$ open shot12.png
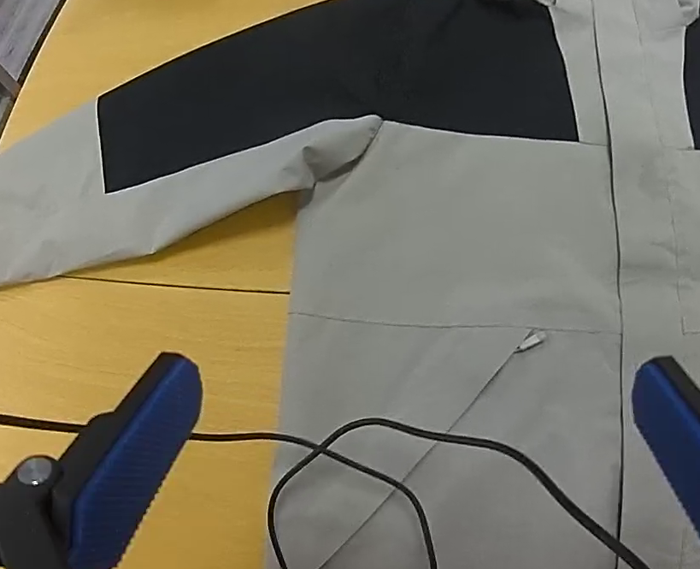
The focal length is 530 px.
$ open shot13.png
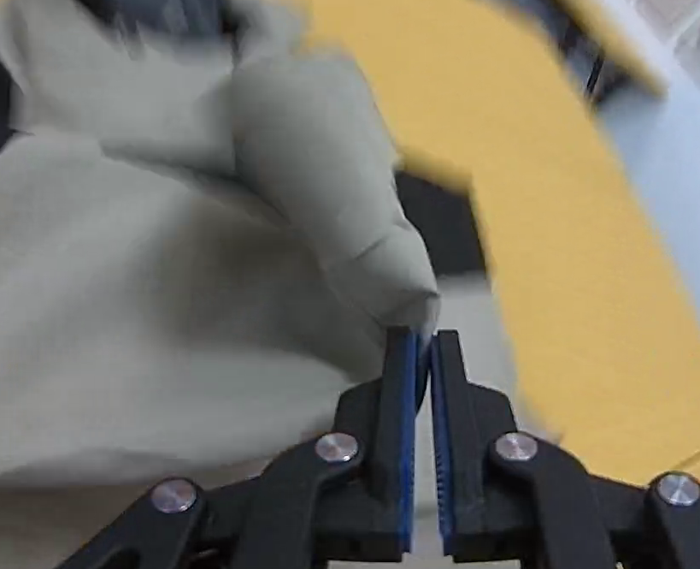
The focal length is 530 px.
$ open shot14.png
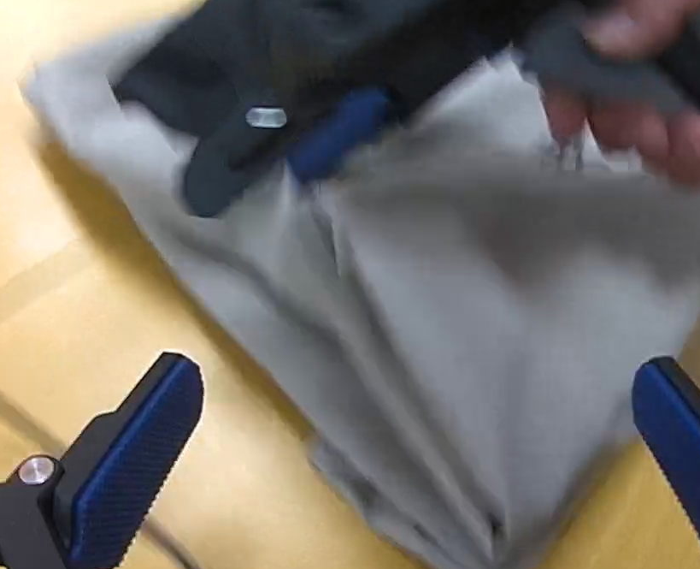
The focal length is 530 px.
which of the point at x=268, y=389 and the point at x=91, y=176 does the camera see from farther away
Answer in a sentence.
Of the point at x=268, y=389 and the point at x=91, y=176, the one farther from the camera is the point at x=91, y=176.
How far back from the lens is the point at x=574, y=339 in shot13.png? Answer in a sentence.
The z-distance from the camera to the point at x=574, y=339 in shot13.png is 51.0 centimeters.
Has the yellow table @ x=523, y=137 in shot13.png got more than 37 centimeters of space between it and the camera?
Yes.
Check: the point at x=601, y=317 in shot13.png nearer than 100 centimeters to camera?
Yes.
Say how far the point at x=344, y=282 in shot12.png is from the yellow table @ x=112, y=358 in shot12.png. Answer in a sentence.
A string stretched from the point at x=344, y=282 in shot12.png to the yellow table @ x=112, y=358 in shot12.png would measure 21.7 centimeters.
